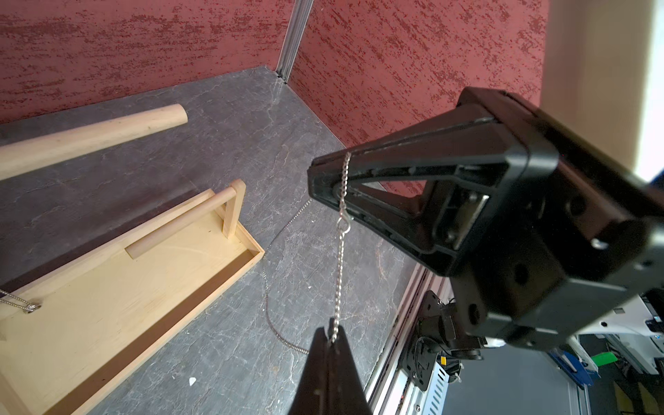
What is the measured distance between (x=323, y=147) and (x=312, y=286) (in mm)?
374

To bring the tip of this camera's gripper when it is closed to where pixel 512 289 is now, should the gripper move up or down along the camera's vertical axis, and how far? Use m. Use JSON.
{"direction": "up", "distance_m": 0.022}

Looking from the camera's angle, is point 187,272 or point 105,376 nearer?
point 105,376

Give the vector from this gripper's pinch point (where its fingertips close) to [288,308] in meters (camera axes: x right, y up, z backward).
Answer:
(-0.075, -0.124, -0.329)

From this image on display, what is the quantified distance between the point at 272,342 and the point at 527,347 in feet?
1.250

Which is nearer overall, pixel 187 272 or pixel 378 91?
pixel 187 272

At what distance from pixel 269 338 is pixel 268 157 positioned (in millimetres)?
369

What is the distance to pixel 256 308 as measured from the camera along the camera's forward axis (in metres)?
0.401

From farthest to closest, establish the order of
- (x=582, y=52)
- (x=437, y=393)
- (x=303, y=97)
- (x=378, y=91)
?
(x=303, y=97) → (x=378, y=91) → (x=437, y=393) → (x=582, y=52)

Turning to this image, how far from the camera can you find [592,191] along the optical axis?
0.071 metres

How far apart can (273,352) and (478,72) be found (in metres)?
0.659

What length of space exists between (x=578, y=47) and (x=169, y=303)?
18.07 inches

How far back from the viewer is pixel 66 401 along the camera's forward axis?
0.870ft

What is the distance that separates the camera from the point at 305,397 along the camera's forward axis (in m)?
0.062

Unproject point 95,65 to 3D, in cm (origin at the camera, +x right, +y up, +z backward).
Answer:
(-40.9, 23.1, -40.7)

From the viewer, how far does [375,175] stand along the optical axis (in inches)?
4.05

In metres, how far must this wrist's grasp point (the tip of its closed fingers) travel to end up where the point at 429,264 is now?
0.058

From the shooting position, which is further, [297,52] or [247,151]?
[297,52]

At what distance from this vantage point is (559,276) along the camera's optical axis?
0.223ft

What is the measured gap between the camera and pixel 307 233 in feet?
1.695

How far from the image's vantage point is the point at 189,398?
0.314 metres

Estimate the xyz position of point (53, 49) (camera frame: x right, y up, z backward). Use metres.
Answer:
(-0.420, 0.224, -0.355)

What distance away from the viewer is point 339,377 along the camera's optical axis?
0.224ft

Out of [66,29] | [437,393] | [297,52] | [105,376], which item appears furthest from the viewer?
[297,52]

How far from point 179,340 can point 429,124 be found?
41.0 cm

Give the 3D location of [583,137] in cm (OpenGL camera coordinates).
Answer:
(9.2, 2.3, -8.4)

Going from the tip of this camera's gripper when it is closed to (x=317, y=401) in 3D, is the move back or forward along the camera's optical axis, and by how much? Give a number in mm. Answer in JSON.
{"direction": "back", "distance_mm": 34}
